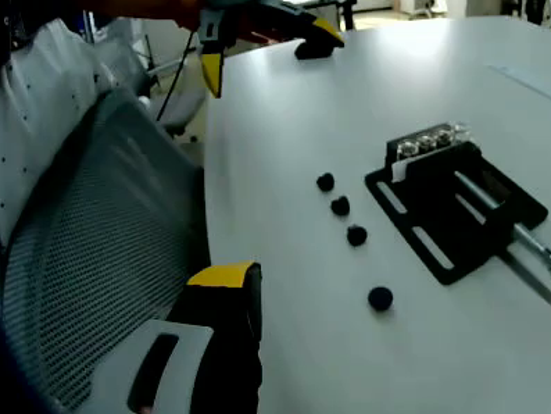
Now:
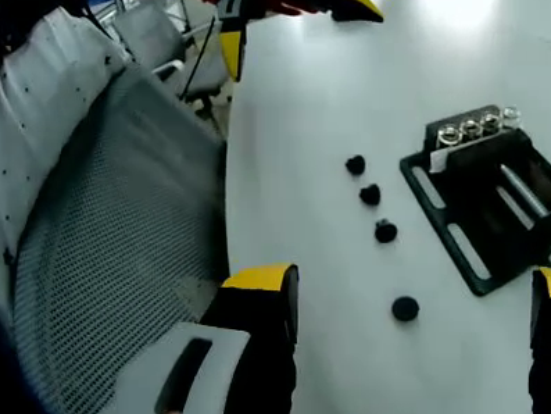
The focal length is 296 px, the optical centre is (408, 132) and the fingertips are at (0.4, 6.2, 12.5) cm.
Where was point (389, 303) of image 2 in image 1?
[365, 293]
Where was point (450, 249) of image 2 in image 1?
[416, 247]
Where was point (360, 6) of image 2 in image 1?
[324, 33]
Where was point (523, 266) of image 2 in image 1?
[486, 257]
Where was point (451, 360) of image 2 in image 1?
[425, 343]
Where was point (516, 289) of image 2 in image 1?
[480, 278]
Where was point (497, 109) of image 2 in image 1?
[449, 125]
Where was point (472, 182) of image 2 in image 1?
[432, 193]
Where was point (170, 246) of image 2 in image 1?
[151, 255]
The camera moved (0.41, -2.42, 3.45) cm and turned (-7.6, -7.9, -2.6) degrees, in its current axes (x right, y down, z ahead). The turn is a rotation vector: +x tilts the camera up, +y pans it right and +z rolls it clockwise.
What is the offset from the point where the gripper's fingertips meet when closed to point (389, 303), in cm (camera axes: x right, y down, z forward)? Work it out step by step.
Same point in image 1: (365, 293)
Lens distortion: large, but it mostly cancels out here
Corrected for the turn = (365, 293) rotated by (7.6, 7.9, 2.6) degrees = (402, 243)
Parallax in y = 243 − 303 = -60 px
Pixels from centre = 243 − 132 = 111 px
Depth = (focal length × move down − pixels from centre × move ahead) ÷ parallax = (296 × (-2.42) − 111 × 3.45) ÷ (-60) = (-716.32 − 382.95) ÷ (-60) = -1099.27 ÷ (-60) = 18.3 cm
Right of the camera ≈ -1.4 cm
Down from the camera ≈ 11.9 cm
From the fingertips = (right, down, depth) − fingertips = (-1.4, 11.9, 18.3) − (0.4, 6.2, 12.5) = (-1.8, 5.7, 5.8) cm
Would closing now pinch that exact spot? no
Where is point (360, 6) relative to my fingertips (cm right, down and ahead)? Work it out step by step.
Same point in image 1: (324, 33)
Lens distortion: too large to triangulate
Depth ≈ 29.6 cm
Right of the camera ≈ -5.3 cm
Down from the camera ≈ -13.7 cm
From the fingertips = (right, down, depth) − fingertips = (-5.3, -13.7, 29.6) − (0.4, 6.2, 12.5) = (-5.7, -19.9, 17.1) cm
Would closing now pinch that exact spot? no
